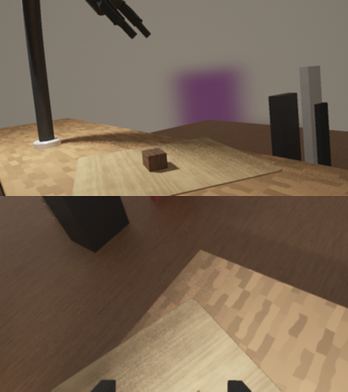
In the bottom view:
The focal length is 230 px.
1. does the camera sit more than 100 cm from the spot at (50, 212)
yes
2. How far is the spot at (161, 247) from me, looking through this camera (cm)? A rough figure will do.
~195 cm
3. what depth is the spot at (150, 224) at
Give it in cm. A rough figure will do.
~215 cm
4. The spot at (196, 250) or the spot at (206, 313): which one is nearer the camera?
the spot at (206, 313)
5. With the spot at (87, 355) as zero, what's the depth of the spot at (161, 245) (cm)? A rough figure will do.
~50 cm
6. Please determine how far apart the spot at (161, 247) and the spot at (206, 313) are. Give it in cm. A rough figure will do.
~152 cm
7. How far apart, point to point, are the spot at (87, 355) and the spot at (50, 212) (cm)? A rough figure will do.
~163 cm
